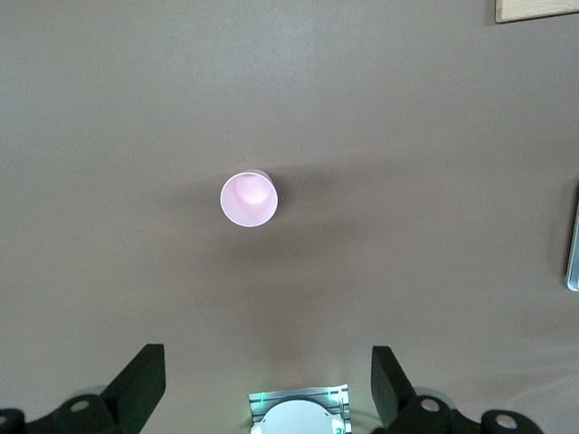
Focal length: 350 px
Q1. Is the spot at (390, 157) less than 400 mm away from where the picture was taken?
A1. No

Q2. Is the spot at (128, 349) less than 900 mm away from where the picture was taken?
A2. Yes

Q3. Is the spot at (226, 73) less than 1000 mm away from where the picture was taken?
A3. Yes

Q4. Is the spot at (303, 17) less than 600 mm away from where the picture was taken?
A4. Yes

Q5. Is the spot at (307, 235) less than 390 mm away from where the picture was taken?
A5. No

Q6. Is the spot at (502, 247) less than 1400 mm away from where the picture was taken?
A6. Yes

